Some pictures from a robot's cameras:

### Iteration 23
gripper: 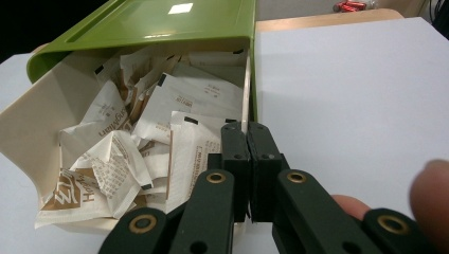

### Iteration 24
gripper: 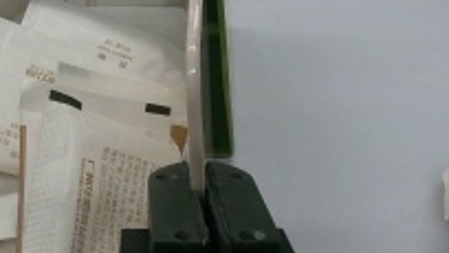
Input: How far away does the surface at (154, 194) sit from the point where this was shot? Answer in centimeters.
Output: Approximately 8.9 cm.
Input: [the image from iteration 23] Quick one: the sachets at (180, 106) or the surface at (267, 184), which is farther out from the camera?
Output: The sachets at (180, 106).
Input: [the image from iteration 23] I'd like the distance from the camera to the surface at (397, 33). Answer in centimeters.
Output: Approximately 33.9 cm.
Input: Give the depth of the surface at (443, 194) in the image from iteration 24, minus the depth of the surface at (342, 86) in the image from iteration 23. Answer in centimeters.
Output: -6.6 cm.
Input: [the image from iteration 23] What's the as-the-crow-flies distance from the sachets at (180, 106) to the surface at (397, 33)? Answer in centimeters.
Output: Approximately 35.6 cm.
